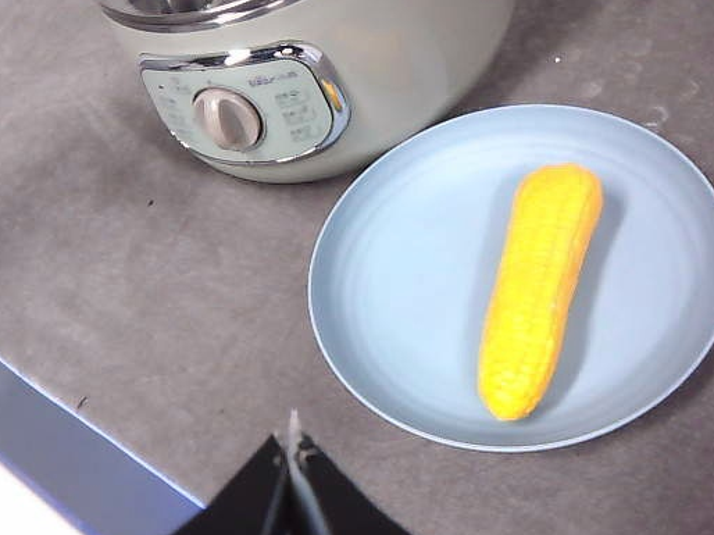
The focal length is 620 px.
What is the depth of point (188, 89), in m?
0.34
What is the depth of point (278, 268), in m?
0.40
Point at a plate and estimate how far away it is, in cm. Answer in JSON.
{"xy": [391, 303], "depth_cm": 34.9}
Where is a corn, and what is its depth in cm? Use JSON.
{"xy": [539, 286], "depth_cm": 28.5}
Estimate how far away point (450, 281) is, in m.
0.34
